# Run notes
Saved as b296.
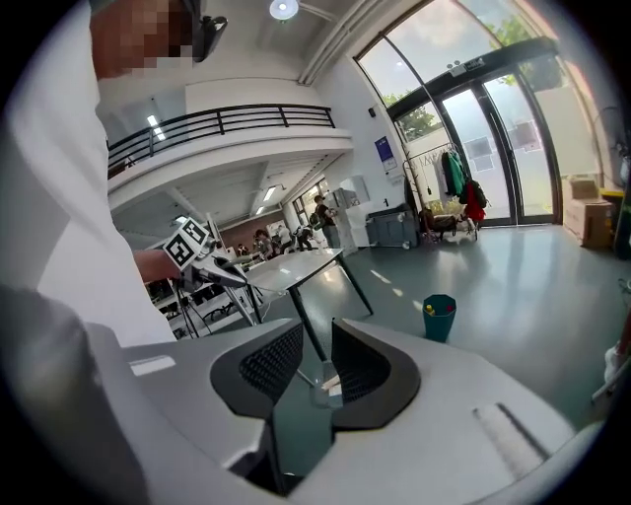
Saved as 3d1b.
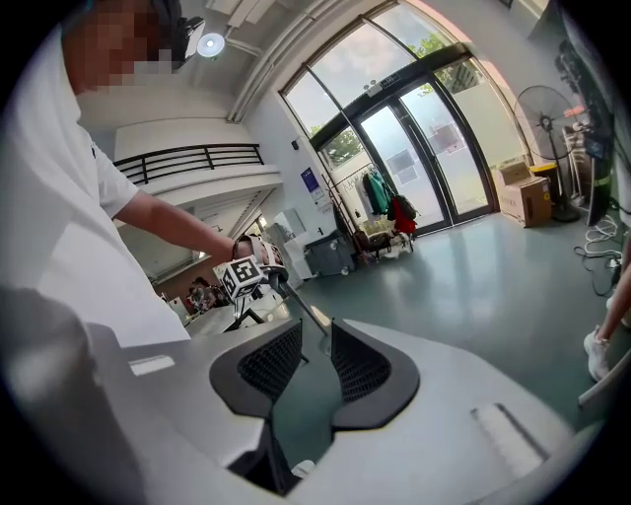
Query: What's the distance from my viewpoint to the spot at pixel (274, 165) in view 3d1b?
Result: 3.24 m
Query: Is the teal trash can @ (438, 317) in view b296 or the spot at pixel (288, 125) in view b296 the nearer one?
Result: the teal trash can @ (438, 317) in view b296
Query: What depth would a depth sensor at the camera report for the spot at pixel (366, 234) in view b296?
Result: 3.30 m
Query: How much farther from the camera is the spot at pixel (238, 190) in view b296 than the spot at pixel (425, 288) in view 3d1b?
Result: 2.43 m
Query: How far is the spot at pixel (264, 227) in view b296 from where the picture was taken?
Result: 4.63 m
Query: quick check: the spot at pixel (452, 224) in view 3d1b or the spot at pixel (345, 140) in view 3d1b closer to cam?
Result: the spot at pixel (452, 224) in view 3d1b
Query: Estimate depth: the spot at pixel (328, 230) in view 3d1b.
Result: 3.14 m
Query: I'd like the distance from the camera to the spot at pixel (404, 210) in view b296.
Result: 2.44 m
